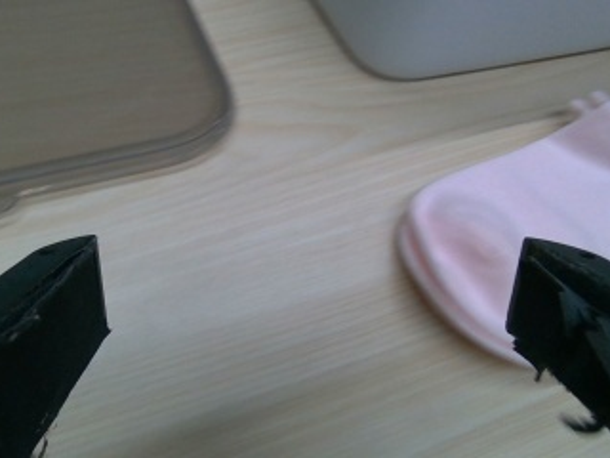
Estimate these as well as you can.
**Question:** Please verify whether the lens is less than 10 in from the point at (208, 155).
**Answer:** yes

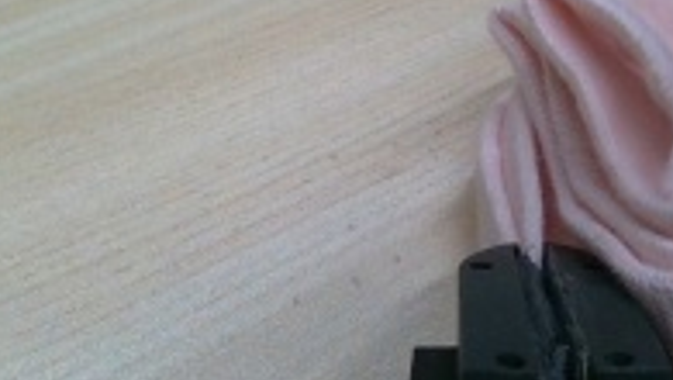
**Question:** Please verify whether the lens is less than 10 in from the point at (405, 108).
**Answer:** yes

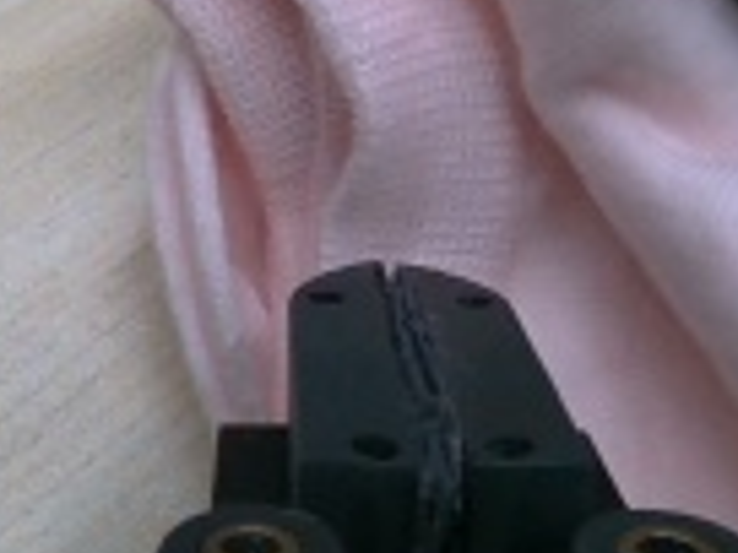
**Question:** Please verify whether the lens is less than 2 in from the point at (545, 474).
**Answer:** no

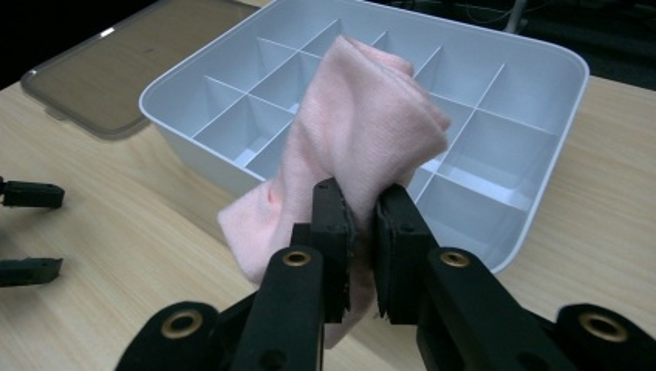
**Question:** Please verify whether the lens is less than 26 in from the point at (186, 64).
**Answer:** yes

